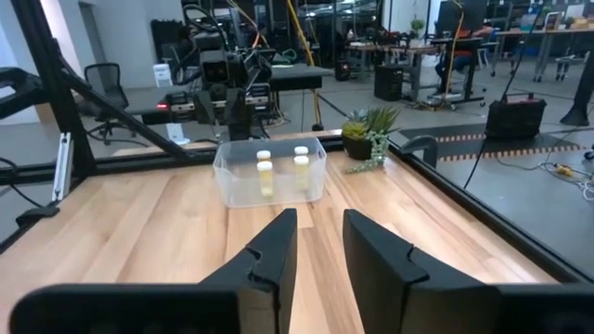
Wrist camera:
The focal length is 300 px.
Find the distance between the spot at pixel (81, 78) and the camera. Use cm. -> 62.3 centimetres.
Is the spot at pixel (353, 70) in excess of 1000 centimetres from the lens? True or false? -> False.
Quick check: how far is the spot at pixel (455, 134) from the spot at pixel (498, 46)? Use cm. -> 235.8 centimetres.
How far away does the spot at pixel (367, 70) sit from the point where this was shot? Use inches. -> 192.3 inches.
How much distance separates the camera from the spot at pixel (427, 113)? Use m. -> 4.128 metres.
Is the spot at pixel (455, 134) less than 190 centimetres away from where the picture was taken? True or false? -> False.
